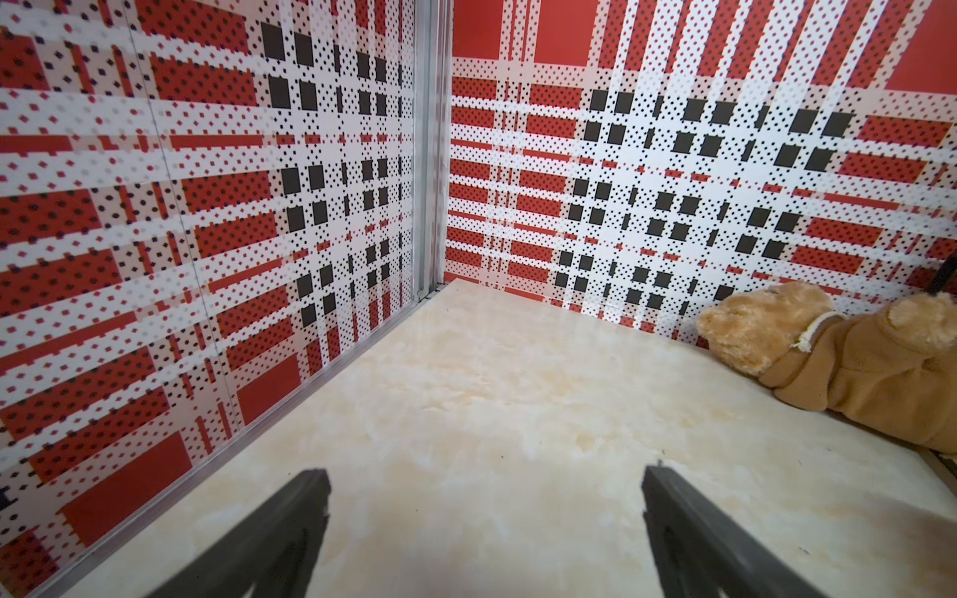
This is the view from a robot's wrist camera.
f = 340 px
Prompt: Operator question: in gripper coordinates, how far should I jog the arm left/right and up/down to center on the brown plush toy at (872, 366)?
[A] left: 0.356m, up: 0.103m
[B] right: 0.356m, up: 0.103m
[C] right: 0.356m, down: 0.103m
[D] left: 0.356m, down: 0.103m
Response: C

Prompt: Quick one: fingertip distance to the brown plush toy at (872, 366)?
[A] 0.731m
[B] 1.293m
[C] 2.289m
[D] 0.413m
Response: D

